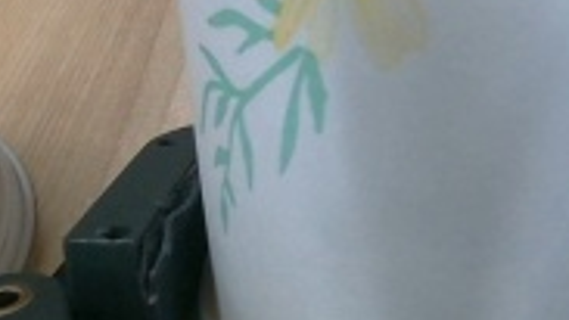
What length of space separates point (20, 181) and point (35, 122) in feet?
0.071

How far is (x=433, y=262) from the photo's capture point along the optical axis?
0.063 meters

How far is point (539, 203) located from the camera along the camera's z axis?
0.202ft

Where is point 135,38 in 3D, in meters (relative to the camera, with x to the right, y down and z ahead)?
(-0.042, -0.035, 0.205)

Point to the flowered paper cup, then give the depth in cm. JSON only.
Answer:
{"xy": [436, 122], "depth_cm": 5.9}

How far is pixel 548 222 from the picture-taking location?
0.062 metres

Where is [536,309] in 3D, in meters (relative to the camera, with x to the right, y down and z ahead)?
(0.026, 0.015, 0.065)

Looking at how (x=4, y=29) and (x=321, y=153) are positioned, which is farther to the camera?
(x=4, y=29)

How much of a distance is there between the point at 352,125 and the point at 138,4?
0.539ft

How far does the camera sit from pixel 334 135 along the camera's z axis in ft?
0.203

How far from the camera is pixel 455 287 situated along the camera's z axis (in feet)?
0.210

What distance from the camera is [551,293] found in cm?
6.5

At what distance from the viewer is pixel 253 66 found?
6.4cm

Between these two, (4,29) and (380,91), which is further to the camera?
(4,29)

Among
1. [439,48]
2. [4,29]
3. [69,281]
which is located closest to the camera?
[439,48]

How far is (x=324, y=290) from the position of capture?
67 millimetres
